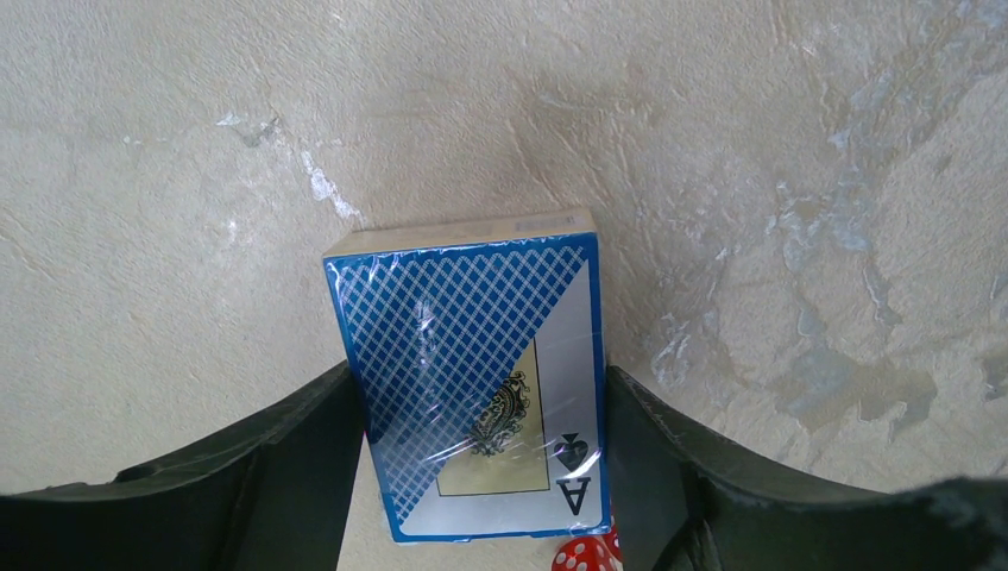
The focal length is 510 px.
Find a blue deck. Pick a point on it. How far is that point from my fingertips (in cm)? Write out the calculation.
Where the fingertips would meet: at (484, 372), depth ≈ 14.8 cm
Blue deck: at (458, 344), depth ≈ 12.4 cm
Ahead = object depth − fingertip depth = 12.4 − 14.8 = -2.4 cm
Right of the fingertips ≈ -0.5 cm
Down from the fingertips ≈ -1.1 cm
Straight-line distance = √(ahead² + right² + down²) = √((-2.4)² + (-0.5)² + (-1.1)²) = 2.7 cm
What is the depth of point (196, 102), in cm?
12.9
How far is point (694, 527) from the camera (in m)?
0.071
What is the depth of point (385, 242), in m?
0.124
